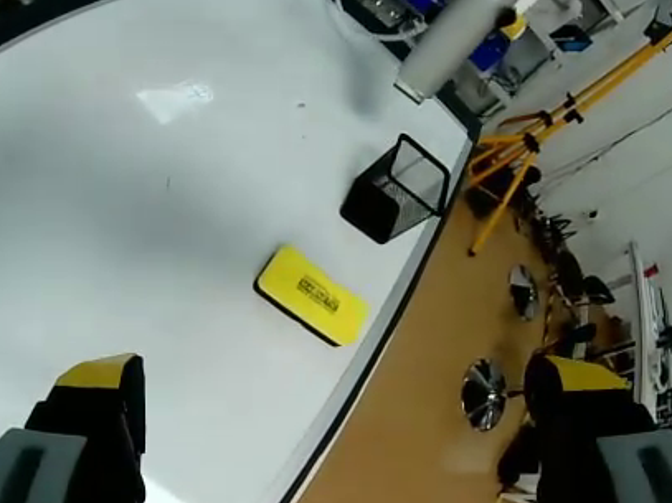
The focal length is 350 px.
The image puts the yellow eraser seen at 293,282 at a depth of 32 centimetres.
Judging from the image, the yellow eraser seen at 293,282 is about 11 centimetres long.
